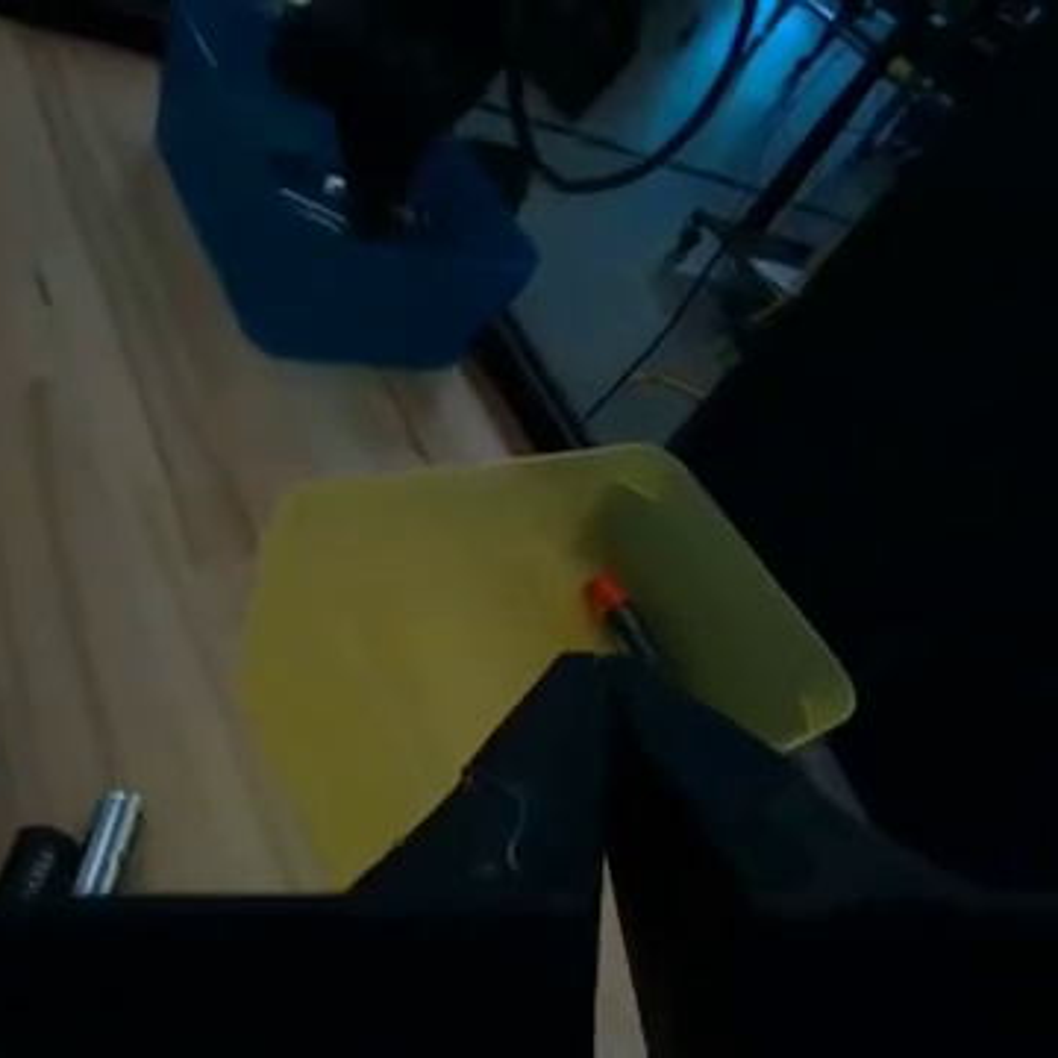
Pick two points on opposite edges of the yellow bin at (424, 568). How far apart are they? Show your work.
True span ≈ 18.8 cm
Edge pixels: (244, 710), (750, 555)
Apparent span = √((750 - 244)² + (710 - 555)²) = 529 px
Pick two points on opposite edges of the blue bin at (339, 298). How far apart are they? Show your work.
True span ≈ 18.3 cm
Edge pixels: (160, 108), (479, 328)
Apparent span = √((479 - 160)² + (328 - 108)²) = 388 px
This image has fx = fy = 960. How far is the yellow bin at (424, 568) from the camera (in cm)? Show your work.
Distance = focal length × true span / apparent span = 960 × 18.8 / 529 = 34.1 cm
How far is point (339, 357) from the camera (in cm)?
41.4
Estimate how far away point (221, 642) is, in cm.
29.8
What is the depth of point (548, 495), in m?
0.371
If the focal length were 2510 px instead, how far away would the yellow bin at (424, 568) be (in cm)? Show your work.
Distance = focal length × true span / apparent span = 2510 × 18.8 / 529 = 89.2 cm
